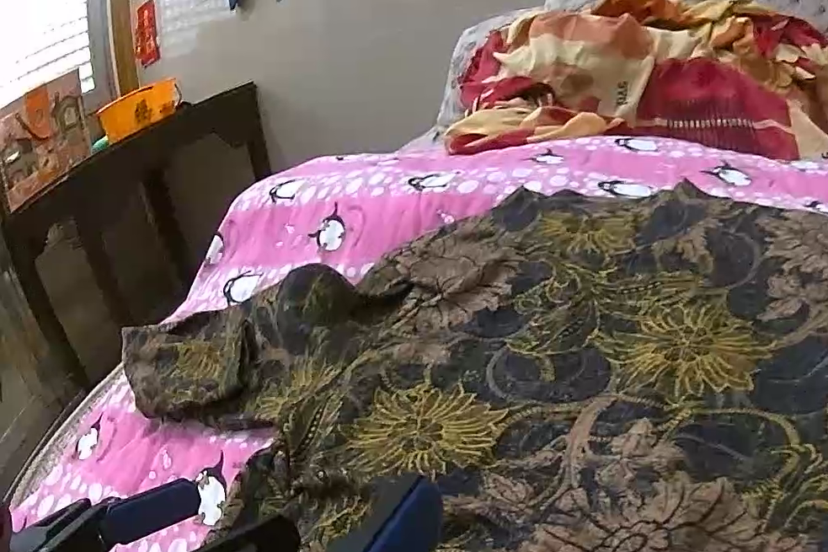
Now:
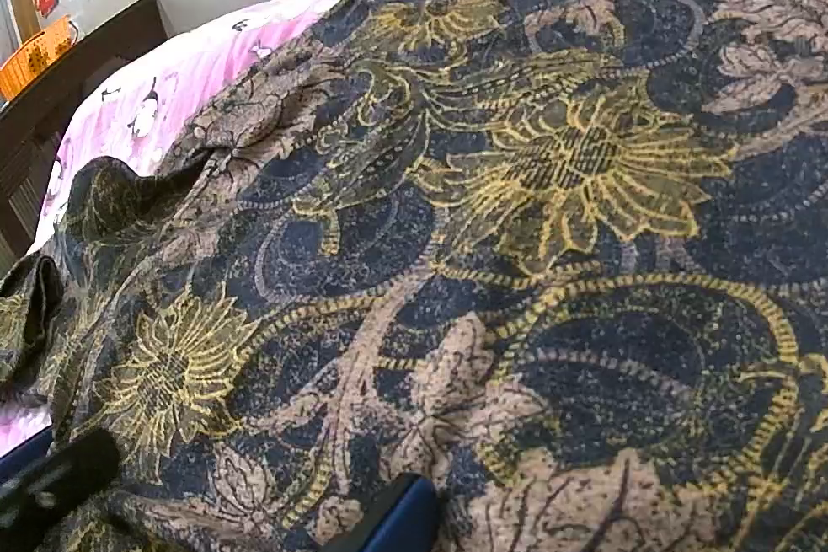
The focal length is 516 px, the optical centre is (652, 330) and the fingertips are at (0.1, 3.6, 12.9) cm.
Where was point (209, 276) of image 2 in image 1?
[445, 377]
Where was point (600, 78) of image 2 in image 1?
[700, 295]
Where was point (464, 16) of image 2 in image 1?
[611, 235]
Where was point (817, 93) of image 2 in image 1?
[821, 308]
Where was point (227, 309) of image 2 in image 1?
[469, 400]
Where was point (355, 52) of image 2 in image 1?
[533, 243]
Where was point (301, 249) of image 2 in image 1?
[525, 373]
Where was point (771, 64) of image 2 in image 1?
[797, 289]
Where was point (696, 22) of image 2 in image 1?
[755, 258]
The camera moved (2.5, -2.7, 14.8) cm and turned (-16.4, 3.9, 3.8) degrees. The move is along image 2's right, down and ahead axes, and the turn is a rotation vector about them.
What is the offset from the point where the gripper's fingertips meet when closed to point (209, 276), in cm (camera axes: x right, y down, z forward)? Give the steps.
In image 1: (445, 377)
Lens distortion: too large to triangulate
Depth by eye ~ 14.9 cm
Right of the camera ~ -17.7 cm
Down from the camera ~ -2.2 cm
From the fingertips = (right, down, depth) - fingertips = (-17.7, -2.2, 14.9) - (0.1, 3.6, 12.9) = (-17.8, -5.8, 2.0) cm
Would closing now pinch that exact spot? no
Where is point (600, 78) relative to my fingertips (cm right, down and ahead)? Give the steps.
In image 1: (700, 295)
Lens distortion: too large to triangulate
Depth by eye ~ 17.9 cm
Right of the camera ~ -2.0 cm
Down from the camera ~ -9.6 cm
From the fingertips = (right, down, depth) - fingertips = (-2.0, -9.6, 17.9) - (0.1, 3.6, 12.9) = (-2.1, -13.2, 5.0) cm
Would closing now pinch that exact spot? no
